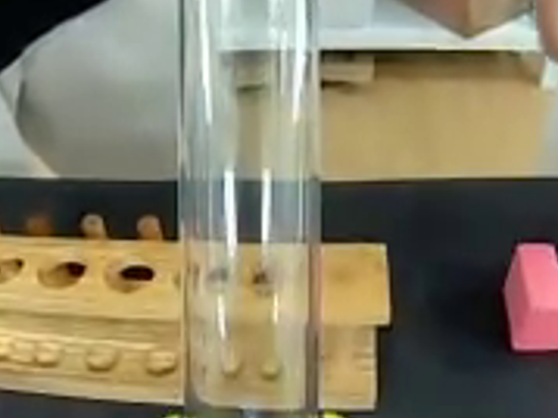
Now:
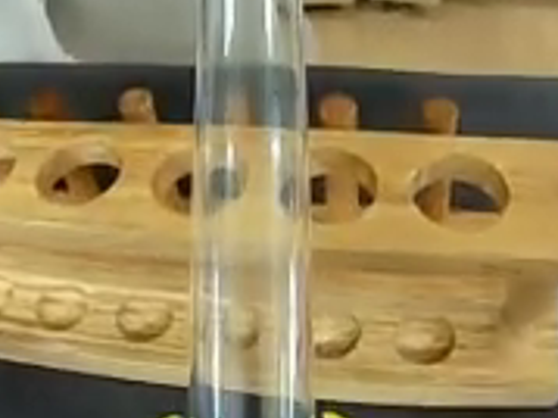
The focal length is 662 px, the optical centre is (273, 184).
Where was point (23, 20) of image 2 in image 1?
[2, 133]
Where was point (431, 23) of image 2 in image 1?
[365, 98]
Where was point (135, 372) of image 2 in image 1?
[97, 393]
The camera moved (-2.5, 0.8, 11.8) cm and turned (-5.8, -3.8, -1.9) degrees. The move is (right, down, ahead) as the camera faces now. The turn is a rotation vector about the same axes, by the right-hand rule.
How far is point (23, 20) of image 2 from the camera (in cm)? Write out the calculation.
Same point in image 1: (2, 133)
Lens distortion: too large to triangulate
Estimated depth ~ 40.7 cm
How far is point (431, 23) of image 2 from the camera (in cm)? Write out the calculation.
Same point in image 1: (365, 98)
Lens distortion: too large to triangulate
Estimated depth ~ 151.3 cm
